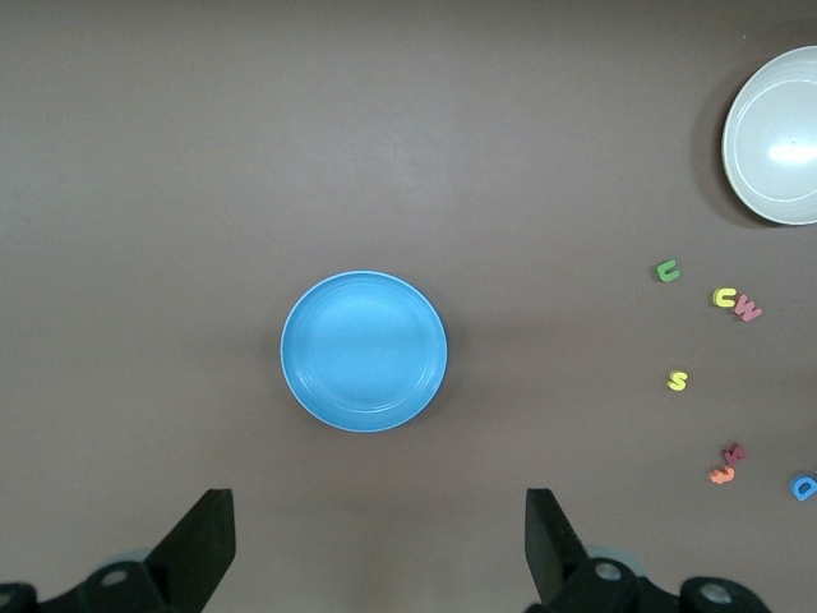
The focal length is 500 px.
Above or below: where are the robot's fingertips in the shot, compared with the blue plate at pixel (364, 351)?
In the shot, the robot's fingertips are below the blue plate at pixel (364, 351).
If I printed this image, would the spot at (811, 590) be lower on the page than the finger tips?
Yes.
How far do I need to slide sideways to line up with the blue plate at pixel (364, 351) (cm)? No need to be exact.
About 5 cm left.
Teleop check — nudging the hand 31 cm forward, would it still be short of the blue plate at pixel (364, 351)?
Yes.
